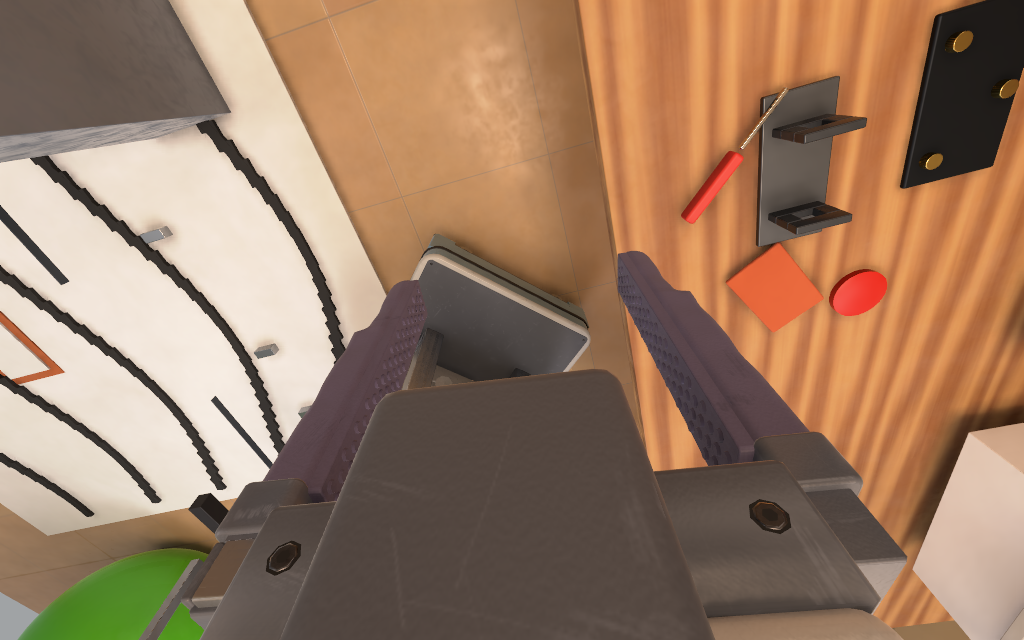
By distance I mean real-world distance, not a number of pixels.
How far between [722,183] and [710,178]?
16 millimetres

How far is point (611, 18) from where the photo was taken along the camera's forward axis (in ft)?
1.361

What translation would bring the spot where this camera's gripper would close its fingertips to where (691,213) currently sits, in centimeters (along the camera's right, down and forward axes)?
(21.8, -11.6, 32.8)

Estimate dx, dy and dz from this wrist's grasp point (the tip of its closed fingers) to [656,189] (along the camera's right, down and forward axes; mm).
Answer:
(177, -147, 334)

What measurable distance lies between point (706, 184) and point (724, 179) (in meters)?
0.020

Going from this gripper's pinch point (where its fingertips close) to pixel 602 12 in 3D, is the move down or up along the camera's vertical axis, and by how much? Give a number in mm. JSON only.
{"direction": "up", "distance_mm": 299}

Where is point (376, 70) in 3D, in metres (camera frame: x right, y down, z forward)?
(-0.352, -0.648, 1.048)

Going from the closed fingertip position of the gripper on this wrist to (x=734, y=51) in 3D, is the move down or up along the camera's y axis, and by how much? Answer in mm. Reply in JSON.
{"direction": "up", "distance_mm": 271}

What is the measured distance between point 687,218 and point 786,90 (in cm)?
15.9

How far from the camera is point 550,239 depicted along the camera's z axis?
4.203ft

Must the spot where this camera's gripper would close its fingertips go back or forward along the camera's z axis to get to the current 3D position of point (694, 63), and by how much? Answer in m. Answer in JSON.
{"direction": "forward", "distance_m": 0.267}

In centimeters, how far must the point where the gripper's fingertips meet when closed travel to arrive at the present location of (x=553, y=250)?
115.8

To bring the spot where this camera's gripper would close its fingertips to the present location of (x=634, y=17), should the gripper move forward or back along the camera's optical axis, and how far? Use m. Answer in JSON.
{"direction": "forward", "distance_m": 0.246}

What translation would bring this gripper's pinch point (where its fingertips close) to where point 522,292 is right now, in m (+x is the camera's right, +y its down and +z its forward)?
(0.028, -0.066, 1.011)

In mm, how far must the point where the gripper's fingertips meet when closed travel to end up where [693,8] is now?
428

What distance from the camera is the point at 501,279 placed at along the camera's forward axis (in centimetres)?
117.4

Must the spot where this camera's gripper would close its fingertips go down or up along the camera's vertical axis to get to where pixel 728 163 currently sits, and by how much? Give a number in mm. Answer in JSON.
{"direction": "up", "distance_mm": 166}

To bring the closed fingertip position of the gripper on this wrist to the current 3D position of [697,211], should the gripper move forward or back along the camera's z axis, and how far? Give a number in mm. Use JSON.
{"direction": "forward", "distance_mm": 326}

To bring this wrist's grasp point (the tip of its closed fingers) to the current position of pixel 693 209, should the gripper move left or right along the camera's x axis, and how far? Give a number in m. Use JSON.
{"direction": "right", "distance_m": 0.219}

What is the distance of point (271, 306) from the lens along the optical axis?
54.19 inches
